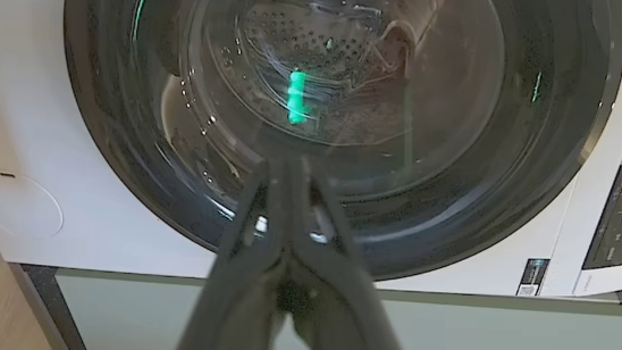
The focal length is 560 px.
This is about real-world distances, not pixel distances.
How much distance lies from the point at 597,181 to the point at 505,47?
0.183 meters

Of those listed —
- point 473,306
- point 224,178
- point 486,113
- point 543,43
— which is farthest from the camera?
point 473,306

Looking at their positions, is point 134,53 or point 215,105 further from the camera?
point 215,105

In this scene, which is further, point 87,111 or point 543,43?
point 87,111

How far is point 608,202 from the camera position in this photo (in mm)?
574

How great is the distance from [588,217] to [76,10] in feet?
1.758

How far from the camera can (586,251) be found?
2.047 ft

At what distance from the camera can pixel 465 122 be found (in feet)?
1.734

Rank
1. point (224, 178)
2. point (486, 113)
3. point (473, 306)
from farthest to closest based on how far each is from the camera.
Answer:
point (473, 306)
point (224, 178)
point (486, 113)

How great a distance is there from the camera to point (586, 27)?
0.418 meters

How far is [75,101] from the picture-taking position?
1.830 feet

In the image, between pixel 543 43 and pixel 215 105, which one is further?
pixel 215 105

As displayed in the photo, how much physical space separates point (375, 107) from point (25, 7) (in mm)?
342

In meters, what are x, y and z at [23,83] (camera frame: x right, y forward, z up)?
(-0.293, 0.552, 0.092)

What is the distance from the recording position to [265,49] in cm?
51.5

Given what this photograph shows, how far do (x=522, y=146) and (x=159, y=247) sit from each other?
43.3cm

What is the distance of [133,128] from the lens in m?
0.528

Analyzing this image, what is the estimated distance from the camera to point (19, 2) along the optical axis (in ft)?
1.615

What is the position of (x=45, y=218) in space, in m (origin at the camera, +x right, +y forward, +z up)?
(-0.323, 0.684, -0.053)

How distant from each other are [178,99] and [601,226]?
0.454 meters

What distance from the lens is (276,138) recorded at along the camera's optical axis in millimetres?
575

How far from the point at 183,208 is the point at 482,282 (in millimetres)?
355

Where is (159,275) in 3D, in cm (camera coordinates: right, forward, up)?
(-20.1, 75.8, -13.1)
